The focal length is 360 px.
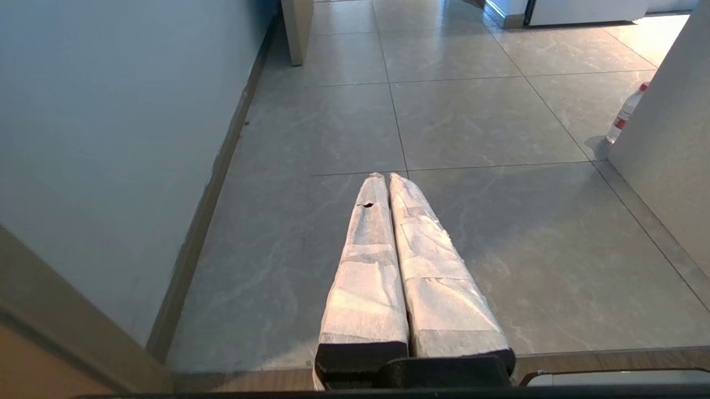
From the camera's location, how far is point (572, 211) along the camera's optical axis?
103.2 cm

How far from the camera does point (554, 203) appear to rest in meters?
1.056

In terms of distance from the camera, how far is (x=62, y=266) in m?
0.516

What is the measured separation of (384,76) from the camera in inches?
65.61

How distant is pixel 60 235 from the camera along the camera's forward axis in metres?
0.514

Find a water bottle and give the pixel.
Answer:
(624, 113)

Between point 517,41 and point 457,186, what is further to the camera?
point 517,41

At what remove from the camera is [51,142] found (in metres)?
0.507

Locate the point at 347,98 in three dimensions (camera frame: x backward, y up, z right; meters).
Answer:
(-1.529, 0.448, -0.034)

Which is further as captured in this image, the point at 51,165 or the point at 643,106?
the point at 643,106

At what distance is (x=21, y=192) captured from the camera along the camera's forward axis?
1.499 ft

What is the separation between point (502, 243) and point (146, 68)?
0.941m

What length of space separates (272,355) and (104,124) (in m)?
0.547

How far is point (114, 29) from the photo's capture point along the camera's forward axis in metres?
0.660

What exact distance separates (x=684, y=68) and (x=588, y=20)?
1351 millimetres

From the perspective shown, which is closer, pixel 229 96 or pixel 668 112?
pixel 668 112

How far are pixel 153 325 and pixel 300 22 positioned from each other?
1528 millimetres

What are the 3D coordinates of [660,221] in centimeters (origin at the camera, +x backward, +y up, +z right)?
(-98.5, -4.5, 83.4)
